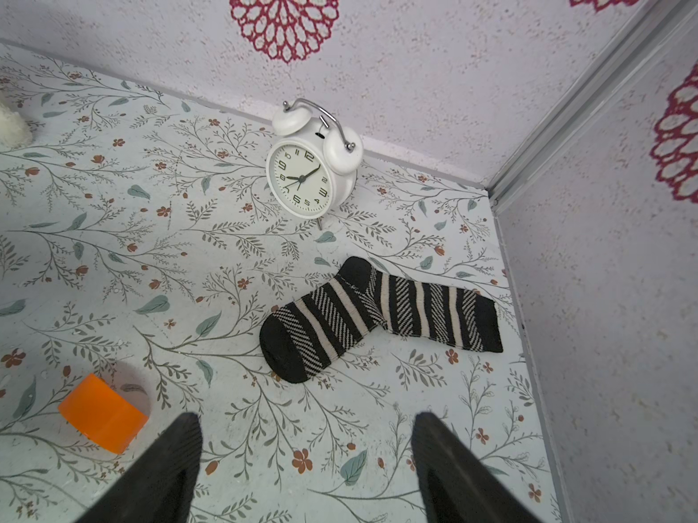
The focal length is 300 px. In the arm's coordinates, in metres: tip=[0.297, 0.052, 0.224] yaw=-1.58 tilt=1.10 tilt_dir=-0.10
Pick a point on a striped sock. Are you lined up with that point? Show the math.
Striped sock: at (316, 326)
Spot straight below the gripper: (266, 470)
Error right in the image ≈ 0.047 m
Error up in the image ≈ 0.128 m
Image right, in the arm's axes = (cos(yaw), sin(yaw)) = (cos(-1.58), sin(-1.58)) = (-0.009, -1.000)
Image up, in the arm's axes = (-sin(yaw), cos(yaw)) = (1.000, -0.009)
Move = error right × image right + error up × image up = 0.047 × (-0.009, -1.000) + 0.128 × (1.000, -0.009) = (0.128, -0.048) m
Goal = tip + move = (0.297, 0.052) + (0.128, -0.048) = (0.425, 0.004) m
Distance to move = √(0.128² + (-0.048)²) = 0.137 m
Lined up (within 0.02 m)? 0.137 ≥ 0.02, so no
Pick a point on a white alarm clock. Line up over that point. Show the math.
White alarm clock: at (316, 156)
Spot straight below the gripper: (266, 470)
Error right in the image ≈ 0.027 m
Error up in the image ≈ 0.273 m
Image right, in the arm's axes = (cos(yaw), sin(yaw)) = (cos(-1.58), sin(-1.58)) = (-0.009, -1.000)
Image up, in the arm's axes = (-sin(yaw), cos(yaw)) = (1.000, -0.009)
Move = error right × image right + error up × image up = 0.027 × (-0.009, -1.000) + 0.273 × (1.000, -0.009) = (0.273, -0.029) m
Goal = tip + move = (0.297, 0.052) + (0.273, -0.029) = (0.570, 0.023) m
Distance to move = √(0.273² + (-0.029)²) = 0.275 m
Lined up before the move (within 0.02 m)? 0.275 ≥ 0.02, so no
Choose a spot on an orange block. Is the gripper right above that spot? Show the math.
Orange block: at (94, 408)
Spot straight below the gripper: (266, 470)
Error right in the image ≈ -0.140 m
Error up in the image ≈ 0.035 m
Image right, in the arm's axes = (cos(yaw), sin(yaw)) = (cos(-1.58), sin(-1.58)) = (-0.009, -1.000)
Image up, in the arm's axes = (-sin(yaw), cos(yaw)) = (1.000, -0.009)
Move = error right × image right + error up × image up = -0.140 × (-0.009, -1.000) + 0.035 × (1.000, -0.009) = (0.036, 0.140) m
Goal = tip + move = (0.297, 0.052) + (0.036, 0.140) = (0.333, 0.192) m
Distance to move = √(0.036² + 0.140²) = 0.145 m
Lined up (within 0.02 m)? 0.145 ≥ 0.02, so no
